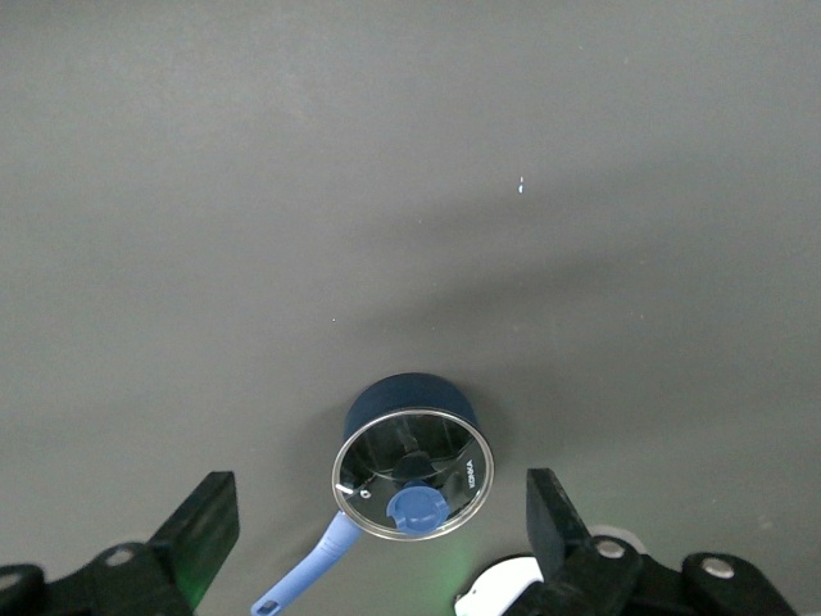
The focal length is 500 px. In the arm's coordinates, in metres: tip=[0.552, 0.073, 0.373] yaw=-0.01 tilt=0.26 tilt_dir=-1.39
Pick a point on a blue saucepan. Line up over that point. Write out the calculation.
Blue saucepan: pixel (412, 456)
Where the gripper would land: (385, 251)
Error right in the image: about 0.022 m
Error up in the image: about -0.216 m
Image right, in the arm's axes = (cos(yaw), sin(yaw)) = (cos(-0.01), sin(-0.01)) = (1.000, -0.010)
Image up, in the arm's axes = (-sin(yaw), cos(yaw)) = (0.010, 1.000)
Move = error right * image right + error up * image up = 0.022 * (1.000, -0.010) + (-0.216) * (0.010, 1.000) = (0.020, -0.216) m
New position = tip + move = (0.552, 0.073) + (0.020, -0.216) = (0.572, -0.143) m
Distance to move = sqrt(0.020^2 + (-0.216)^2) = 0.217 m
Lined up already (within 0.02 m)? 0.217 >= 0.02, so no
